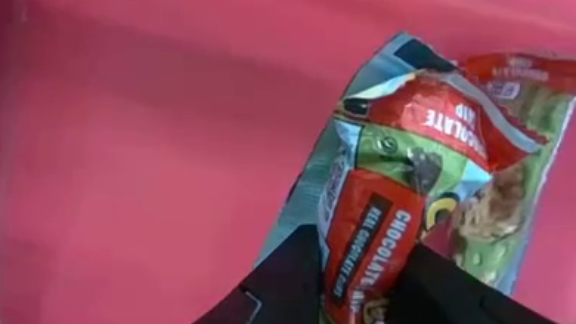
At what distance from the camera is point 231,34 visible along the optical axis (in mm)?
181

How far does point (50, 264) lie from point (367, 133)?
166mm

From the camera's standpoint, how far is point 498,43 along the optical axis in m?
0.178

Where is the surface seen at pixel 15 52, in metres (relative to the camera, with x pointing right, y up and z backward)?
(-0.103, 0.041, -0.184)

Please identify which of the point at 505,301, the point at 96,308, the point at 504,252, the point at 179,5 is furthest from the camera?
the point at 96,308

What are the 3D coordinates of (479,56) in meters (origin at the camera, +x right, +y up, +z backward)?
(0.069, 0.038, -0.169)

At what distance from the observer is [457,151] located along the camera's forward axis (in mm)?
83

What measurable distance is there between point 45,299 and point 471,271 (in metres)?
0.170

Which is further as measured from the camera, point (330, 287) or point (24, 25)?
point (24, 25)

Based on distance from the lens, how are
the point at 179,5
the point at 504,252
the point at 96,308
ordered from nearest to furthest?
the point at 504,252 < the point at 179,5 < the point at 96,308

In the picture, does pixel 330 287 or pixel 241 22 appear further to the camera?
pixel 241 22

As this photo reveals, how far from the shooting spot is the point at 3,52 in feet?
0.598

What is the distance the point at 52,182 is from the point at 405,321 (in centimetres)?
16.2

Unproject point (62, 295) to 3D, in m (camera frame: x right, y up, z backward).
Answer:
(-0.093, -0.055, -0.201)

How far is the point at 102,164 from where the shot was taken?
0.191m

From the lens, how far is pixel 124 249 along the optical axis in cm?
19.8

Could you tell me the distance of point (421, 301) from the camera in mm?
73

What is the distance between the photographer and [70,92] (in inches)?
7.34

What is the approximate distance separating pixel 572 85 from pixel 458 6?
4.9 cm

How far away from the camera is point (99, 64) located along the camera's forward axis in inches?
7.25

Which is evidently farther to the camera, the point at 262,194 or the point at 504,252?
the point at 262,194

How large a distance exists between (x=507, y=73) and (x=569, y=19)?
0.137 ft

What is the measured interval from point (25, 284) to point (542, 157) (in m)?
0.204
